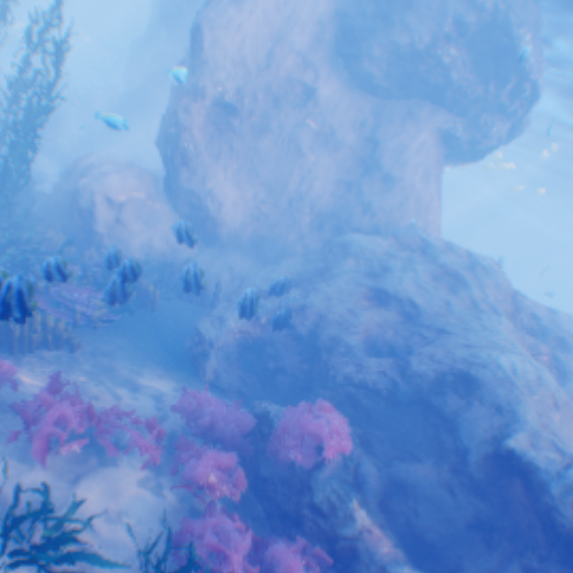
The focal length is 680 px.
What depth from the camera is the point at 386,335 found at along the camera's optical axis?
14184mm

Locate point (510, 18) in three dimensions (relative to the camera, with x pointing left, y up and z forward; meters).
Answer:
(-6.17, 7.32, 20.39)

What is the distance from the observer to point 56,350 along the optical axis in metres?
12.2

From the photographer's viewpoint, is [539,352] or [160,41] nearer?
[539,352]

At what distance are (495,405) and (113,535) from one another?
21.4 ft

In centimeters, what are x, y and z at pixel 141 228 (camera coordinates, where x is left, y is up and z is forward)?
(381, 140, 1780)

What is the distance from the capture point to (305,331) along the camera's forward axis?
47.1 ft

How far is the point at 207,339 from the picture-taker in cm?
1389

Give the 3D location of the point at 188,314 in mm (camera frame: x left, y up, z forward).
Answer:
(2344, -733, 15975)

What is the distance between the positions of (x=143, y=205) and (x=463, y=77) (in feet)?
32.8

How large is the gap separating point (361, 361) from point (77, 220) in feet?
28.4

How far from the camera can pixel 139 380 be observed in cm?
1221

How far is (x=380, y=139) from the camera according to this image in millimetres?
20804

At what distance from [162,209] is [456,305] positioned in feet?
26.7

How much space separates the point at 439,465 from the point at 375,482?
43.2 inches

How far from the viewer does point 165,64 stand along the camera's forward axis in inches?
1362

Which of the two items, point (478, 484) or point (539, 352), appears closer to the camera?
point (478, 484)

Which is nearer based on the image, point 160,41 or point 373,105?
point 373,105

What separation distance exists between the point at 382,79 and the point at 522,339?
29.2ft

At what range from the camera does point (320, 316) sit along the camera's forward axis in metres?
14.6

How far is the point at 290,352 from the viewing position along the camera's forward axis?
46.1 ft

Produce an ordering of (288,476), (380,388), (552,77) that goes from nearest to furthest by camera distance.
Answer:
(288,476), (380,388), (552,77)

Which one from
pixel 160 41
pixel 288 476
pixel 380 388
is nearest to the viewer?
pixel 288 476
